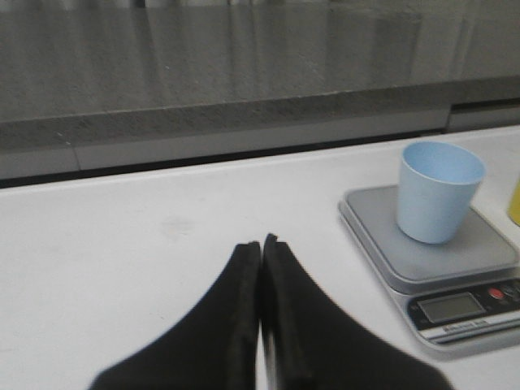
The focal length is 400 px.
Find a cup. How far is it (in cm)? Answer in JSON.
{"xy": [439, 195], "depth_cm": 35.9}
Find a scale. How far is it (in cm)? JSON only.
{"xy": [453, 290], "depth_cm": 37.7}
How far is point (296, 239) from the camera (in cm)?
45.9
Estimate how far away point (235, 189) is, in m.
0.534
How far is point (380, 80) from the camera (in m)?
0.606
